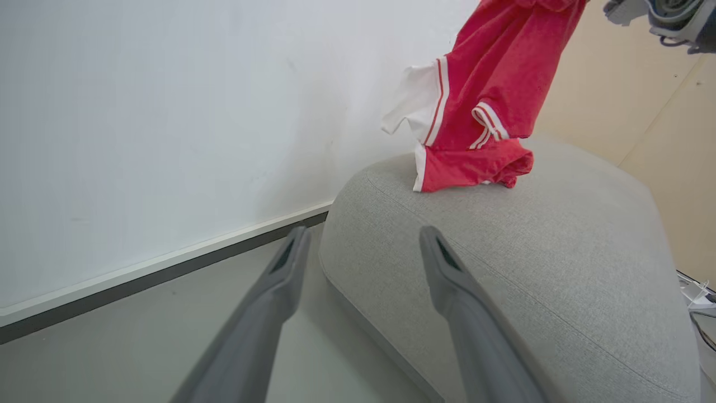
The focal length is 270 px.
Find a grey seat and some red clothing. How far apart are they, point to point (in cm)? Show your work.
Grey seat: at (532, 269), depth ≈ 34.7 cm
Red clothing: at (481, 95), depth ≈ 35.3 cm
Gap across the image ≈ 23.6 cm
Depth gap = 35.3 - 34.7 = 0.6 cm
Distance = √(gap across the image² + depth gap²) = √(23.6² + 0.6²) = 23.6 cm
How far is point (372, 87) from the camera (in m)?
0.695
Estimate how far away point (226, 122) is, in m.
0.485
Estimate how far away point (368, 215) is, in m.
0.448
